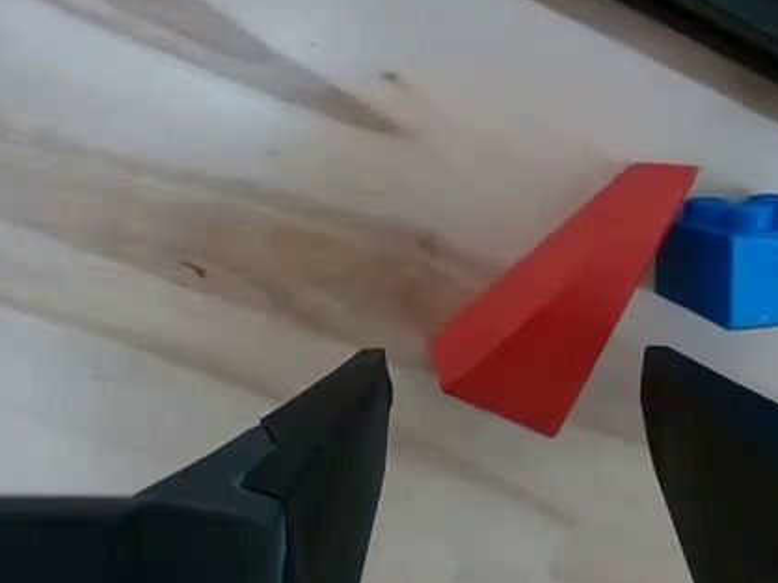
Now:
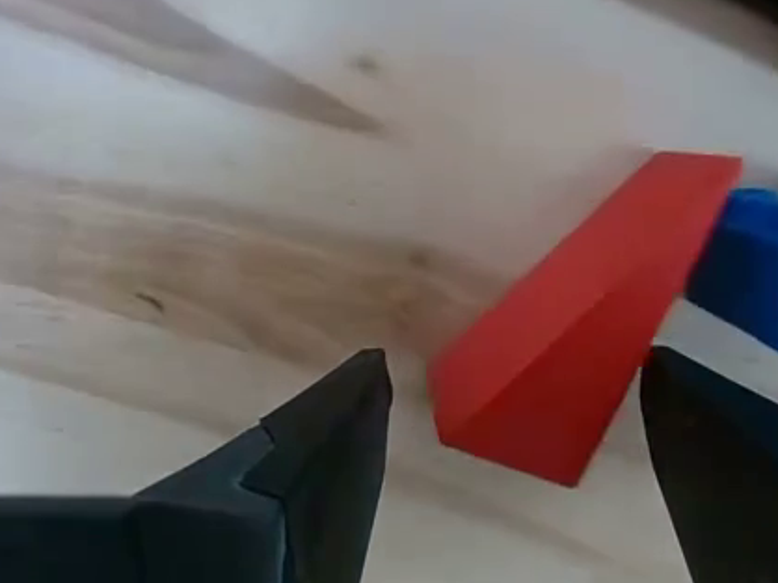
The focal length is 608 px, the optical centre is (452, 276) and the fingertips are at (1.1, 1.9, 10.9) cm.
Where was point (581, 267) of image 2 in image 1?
[566, 252]
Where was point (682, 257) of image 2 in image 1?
[645, 249]
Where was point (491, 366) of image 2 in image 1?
[488, 330]
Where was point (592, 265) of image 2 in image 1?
[575, 250]
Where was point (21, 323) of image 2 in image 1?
[81, 282]
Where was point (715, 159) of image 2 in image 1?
[677, 168]
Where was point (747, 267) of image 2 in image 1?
[699, 258]
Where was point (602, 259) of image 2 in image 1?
[583, 245]
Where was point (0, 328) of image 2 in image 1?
[64, 287]
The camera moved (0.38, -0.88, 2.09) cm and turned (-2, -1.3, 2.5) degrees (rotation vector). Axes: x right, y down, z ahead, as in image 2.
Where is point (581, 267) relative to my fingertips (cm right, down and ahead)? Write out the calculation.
In image 1: (566, 252)
Lens distortion: small
With the camera's turn undone = (566, 252) rotated by (2, 1.3, -2.5) degrees = (579, 225)
Parallax in y = 225 - 267 = -42 px
Pixels from centre = 225 - 276 = -51 px
Depth = (focal length * move down - pixels from centre * move ahead) / parallax = (608 * (-0.88) - (-51) * 2.09) / (-42) = (-535.04 - (-106.59)) / (-42) = -428.45 / (-42) = 10.2 cm
Right of the camera = (x - centre x) * depth / focal length = (581 - 452) * 10.2 / 608 = 2.2 cm
Down from the camera = (y - centre y) * depth / focal length = (267 - 276) * 10.2 / 608 = -0.2 cm
Offset = (right, down, depth) - fingertips = (2.2, -0.2, 10.2) - (1.1, 1.9, 10.9) = (1.1, -2.1, -0.7) cm
Would closing now pinch that exact spot? no
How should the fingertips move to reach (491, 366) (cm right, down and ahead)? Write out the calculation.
In image 1: (488, 330)
Lens distortion: small
With the camera's turn undone = (488, 330) rotated by (2, 1.3, -2.5) degrees = (504, 307)
Parallax in y = 307 - 366 = -59 px
Pixels from centre = 307 - 276 = 31 px
Depth = (focal length * move down - pixels from centre * move ahead) / parallax = (608 * (-0.88) - 31 * 2.09) / (-59) = (-535.04 - 64.79) / (-59) = -599.83 / (-59) = 10.2 cm
Right of the camera = (x - centre x) * depth / focal length = (491 - 452) * 10.2 / 608 = 0.7 cm
Down from the camera = (y - centre y) * depth / focal length = (366 - 276) * 10.2 / 608 = 1.5 cm
Offset = (right, down, depth) - fingertips = (0.7, 1.5, 10.2) - (1.1, 1.9, 10.9) = (-0.4, -0.4, -0.7) cm
Would closing now pinch that exact spot? yes
